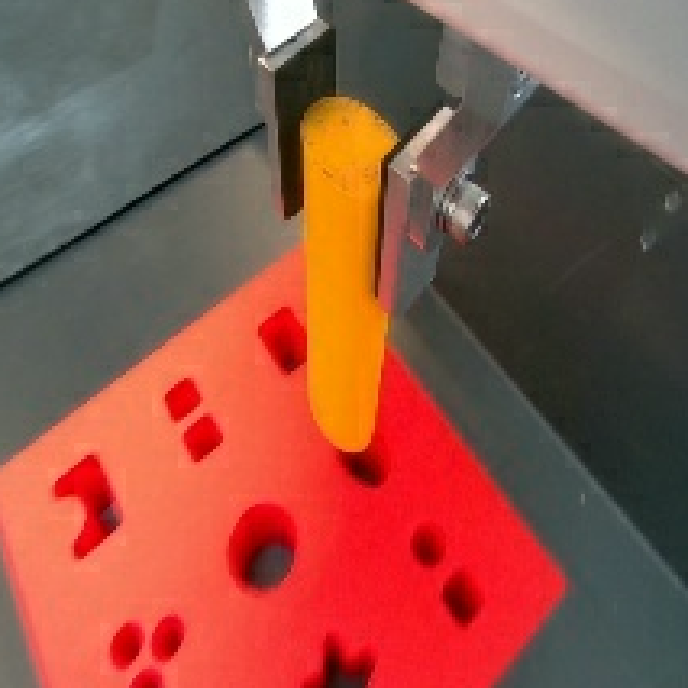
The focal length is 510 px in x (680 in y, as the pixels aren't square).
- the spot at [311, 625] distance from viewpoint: 25.0cm.
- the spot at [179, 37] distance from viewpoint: 44.9cm.
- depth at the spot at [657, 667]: 29.1cm.
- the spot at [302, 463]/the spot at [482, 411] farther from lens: The spot at [482, 411].
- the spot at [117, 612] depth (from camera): 24.9cm.
